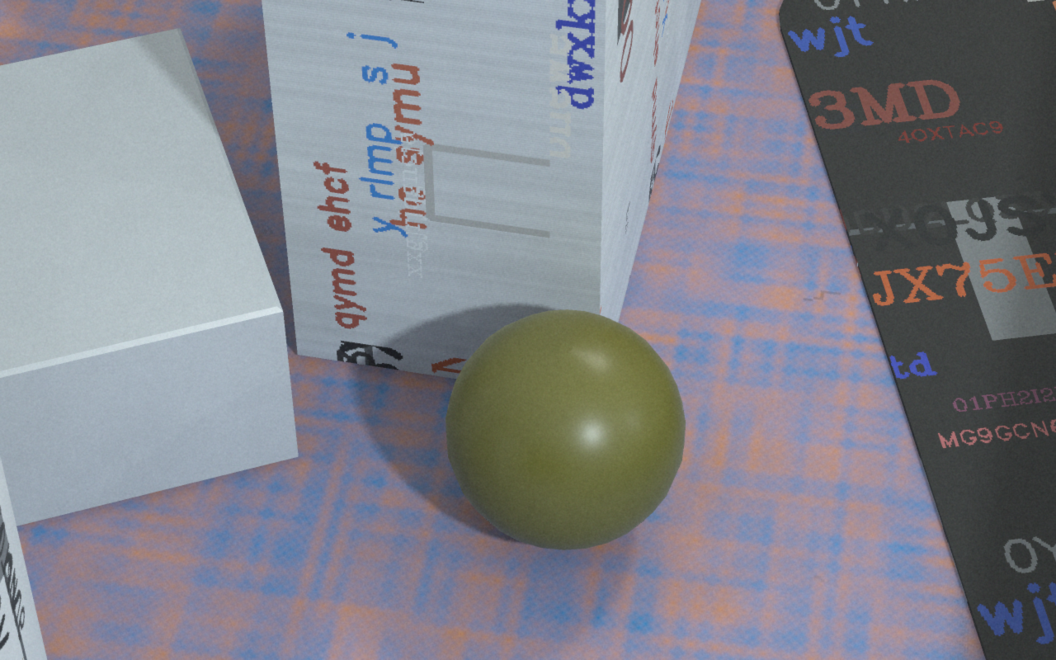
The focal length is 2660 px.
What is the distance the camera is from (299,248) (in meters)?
0.494

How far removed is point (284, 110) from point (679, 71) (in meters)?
0.123

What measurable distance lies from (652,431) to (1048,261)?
11.4cm

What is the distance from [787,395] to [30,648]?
16.5cm

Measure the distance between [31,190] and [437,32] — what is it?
9.0 centimetres

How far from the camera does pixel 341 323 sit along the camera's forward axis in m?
0.507

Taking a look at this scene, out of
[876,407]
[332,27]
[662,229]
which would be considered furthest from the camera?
[662,229]

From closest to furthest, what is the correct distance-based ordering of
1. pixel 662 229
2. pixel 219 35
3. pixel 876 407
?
pixel 876 407
pixel 662 229
pixel 219 35

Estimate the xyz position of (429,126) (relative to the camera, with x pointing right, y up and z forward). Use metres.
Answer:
(-0.017, 0.036, 0.465)

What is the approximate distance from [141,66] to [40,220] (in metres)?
0.045

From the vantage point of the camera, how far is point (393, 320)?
50.3 centimetres

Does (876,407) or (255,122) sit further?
(255,122)

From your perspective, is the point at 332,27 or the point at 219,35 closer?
the point at 332,27

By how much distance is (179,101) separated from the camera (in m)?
0.507

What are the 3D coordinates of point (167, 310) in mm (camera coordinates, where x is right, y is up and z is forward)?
(-63, 3, 469)

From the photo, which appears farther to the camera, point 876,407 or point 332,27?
point 876,407

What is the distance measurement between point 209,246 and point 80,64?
0.189ft

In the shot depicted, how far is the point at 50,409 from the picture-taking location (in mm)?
469

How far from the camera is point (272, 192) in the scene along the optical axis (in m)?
0.548

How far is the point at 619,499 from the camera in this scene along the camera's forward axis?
1.507 feet

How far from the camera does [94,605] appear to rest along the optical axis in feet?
1.561

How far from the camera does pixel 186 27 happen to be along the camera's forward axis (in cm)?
58.5

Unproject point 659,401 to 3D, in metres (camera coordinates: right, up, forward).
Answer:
(0.023, -0.012, 0.462)
